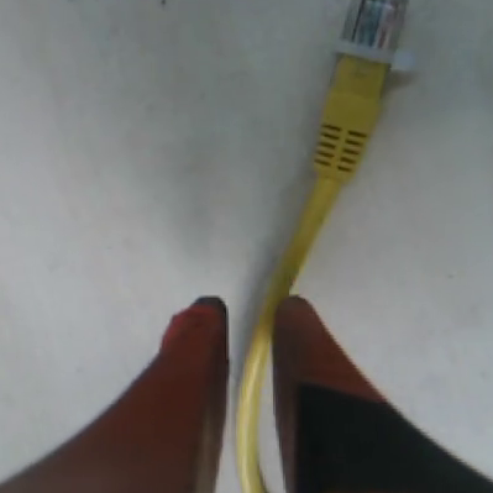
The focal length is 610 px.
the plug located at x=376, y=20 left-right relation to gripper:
right
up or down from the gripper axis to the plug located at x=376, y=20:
up
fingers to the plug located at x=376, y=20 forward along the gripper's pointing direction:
2.9 cm
